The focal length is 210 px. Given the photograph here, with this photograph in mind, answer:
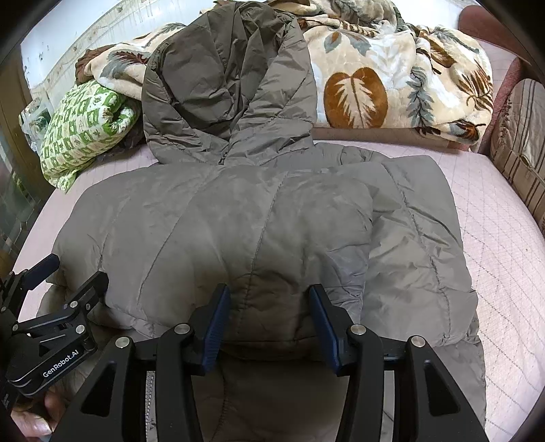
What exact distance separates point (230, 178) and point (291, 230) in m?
0.075

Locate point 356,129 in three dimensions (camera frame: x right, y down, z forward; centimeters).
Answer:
(15.0, -18.0, 30.5)

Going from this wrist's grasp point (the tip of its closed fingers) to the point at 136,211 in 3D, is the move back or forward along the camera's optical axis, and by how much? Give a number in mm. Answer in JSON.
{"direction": "forward", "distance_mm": 33}

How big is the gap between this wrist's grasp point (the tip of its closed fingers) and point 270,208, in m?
0.055

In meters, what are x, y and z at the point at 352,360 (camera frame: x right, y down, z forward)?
(0.031, 0.046, 0.063)

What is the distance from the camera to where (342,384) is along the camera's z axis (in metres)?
0.098

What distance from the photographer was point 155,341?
7.1 centimetres

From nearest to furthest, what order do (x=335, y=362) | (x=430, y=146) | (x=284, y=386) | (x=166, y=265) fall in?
(x=335, y=362) → (x=284, y=386) → (x=166, y=265) → (x=430, y=146)

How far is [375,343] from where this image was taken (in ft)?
0.211

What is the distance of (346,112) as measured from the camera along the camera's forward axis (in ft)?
0.934

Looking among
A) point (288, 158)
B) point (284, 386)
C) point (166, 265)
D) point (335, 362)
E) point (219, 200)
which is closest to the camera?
point (335, 362)

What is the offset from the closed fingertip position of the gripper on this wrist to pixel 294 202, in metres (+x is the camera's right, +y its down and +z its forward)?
(0.015, -0.058, 0.008)

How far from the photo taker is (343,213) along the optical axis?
126 millimetres

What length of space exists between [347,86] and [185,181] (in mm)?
289

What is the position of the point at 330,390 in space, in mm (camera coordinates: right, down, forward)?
(37, 94, 96)

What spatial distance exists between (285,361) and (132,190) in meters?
0.211

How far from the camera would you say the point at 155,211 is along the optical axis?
0.161m

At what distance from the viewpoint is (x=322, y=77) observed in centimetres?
26.5

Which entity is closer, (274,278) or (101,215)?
(274,278)

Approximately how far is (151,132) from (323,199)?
0.294 metres

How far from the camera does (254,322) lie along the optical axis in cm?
11.6

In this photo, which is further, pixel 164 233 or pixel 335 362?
pixel 164 233

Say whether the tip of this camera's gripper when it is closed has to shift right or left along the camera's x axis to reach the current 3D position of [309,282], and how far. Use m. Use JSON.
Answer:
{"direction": "right", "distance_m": 0.021}

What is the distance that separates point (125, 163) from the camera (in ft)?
1.316

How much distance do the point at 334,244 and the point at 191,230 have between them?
3.81 inches

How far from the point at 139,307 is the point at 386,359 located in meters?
0.146

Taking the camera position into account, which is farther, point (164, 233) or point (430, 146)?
point (430, 146)
